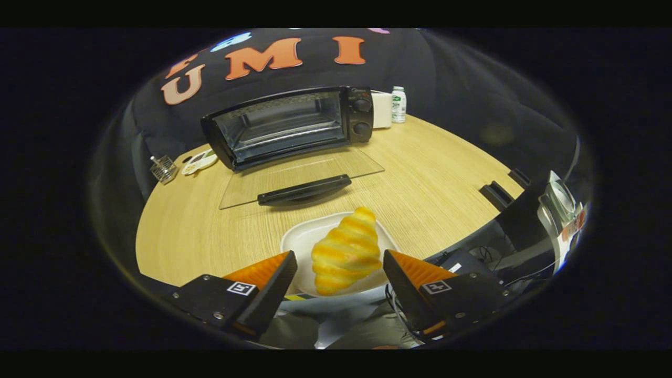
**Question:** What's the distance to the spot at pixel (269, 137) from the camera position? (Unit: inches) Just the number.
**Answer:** 11.2

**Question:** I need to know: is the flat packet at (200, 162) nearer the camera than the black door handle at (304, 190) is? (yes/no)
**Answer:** no

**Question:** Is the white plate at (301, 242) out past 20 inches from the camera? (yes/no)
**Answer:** no

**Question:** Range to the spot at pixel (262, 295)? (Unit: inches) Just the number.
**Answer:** 2.9

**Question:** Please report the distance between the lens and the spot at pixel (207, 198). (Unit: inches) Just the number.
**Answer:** 9.7

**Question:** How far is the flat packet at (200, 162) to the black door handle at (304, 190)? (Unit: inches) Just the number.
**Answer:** 15.2

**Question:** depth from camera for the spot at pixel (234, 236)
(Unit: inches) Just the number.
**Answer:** 7.5

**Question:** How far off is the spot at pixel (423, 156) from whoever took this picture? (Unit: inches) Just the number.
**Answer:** 10.2

